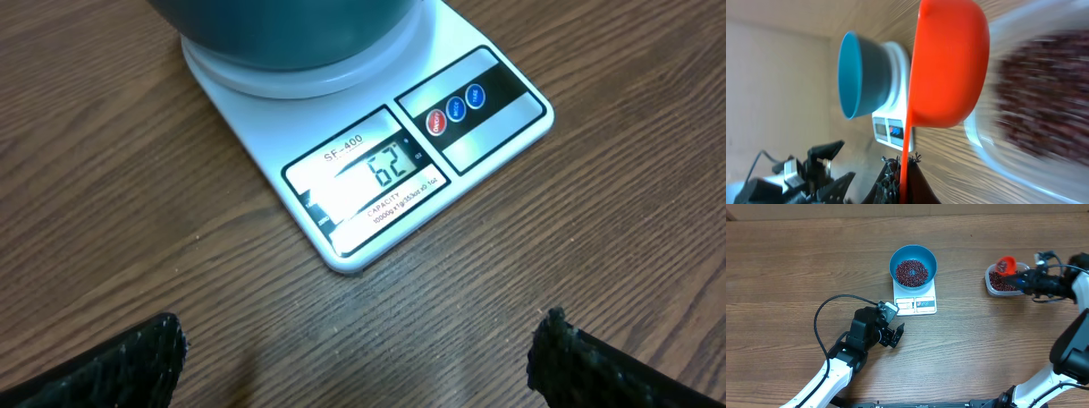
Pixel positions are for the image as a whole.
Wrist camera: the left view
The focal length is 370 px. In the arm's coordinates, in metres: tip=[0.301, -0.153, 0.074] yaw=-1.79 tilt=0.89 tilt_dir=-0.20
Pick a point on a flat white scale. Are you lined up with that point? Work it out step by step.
Flat white scale: pixel (273, 138)
Where the gripper would land if it went straight down: (367, 353)
Gap right in the image ≈ -0.049 m
Gap up in the image ≈ 0.103 m
Image right, in the arm's axes = (cos(yaw), sin(yaw)) = (cos(-1.79), sin(-1.79)) = (-0.217, -0.976)
Image up, in the arm's axes = (-sin(yaw), cos(yaw)) = (0.976, -0.217)
Move = gap right × image right + gap up × image up = -0.049 × (-0.217, -0.976) + 0.103 × (0.976, -0.217) = (0.111, 0.025) m
Goal = tip + move = (0.301, -0.153) + (0.111, 0.025) = (0.412, -0.128) m
Length of the move = √(0.111² + 0.025²) = 0.114 m
Lined up (within 0.02 m)? 0.114 ≥ 0.02, so no
